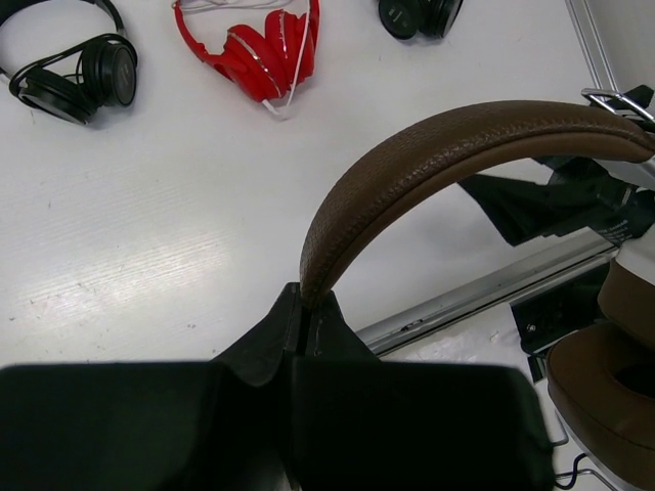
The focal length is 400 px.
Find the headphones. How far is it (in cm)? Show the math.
Pixel: (403, 17)
Edges: (381, 19), (454, 19)
Apparent span = 454 - 381 = 73 px
True span ~ 10.1 cm
Distance from the camera = focal length * true span / apparent span = 400 * 10.1 / 73 = 55.3 cm
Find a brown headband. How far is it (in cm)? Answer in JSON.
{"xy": [463, 142], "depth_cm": 10.2}
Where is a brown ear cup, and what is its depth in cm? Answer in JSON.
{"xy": [601, 372], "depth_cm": 16.0}
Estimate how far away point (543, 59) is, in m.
0.629
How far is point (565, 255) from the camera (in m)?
0.611
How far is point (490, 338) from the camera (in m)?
0.563
